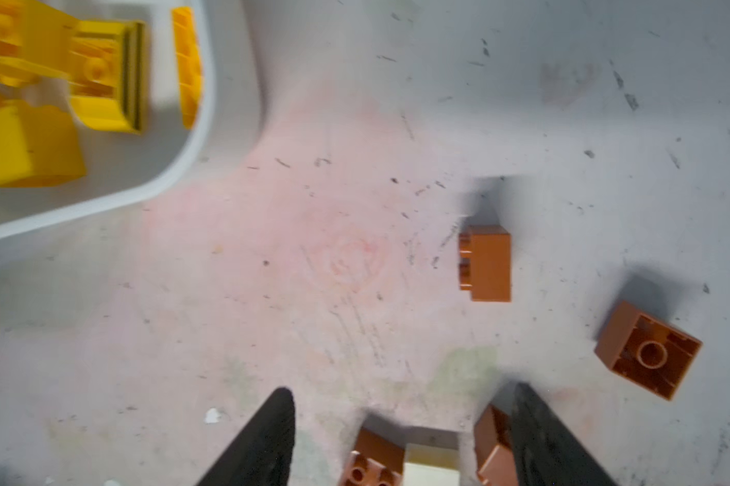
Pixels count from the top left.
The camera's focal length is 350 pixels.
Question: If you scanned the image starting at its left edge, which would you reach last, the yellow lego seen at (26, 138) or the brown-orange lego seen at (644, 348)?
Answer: the brown-orange lego

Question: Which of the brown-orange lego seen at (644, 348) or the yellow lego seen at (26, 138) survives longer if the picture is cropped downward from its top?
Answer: the brown-orange lego

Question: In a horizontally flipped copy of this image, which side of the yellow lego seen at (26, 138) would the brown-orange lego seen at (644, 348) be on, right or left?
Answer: left

